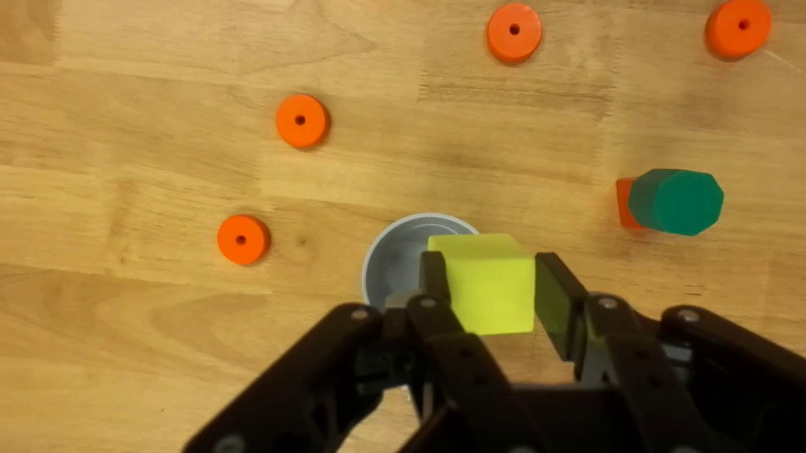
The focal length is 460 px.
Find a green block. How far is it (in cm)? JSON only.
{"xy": [687, 202], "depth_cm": 26.1}
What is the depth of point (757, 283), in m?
0.331
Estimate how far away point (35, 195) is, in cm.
35.3
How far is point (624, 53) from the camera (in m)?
0.317
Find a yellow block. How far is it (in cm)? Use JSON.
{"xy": [493, 296], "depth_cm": 16.7}
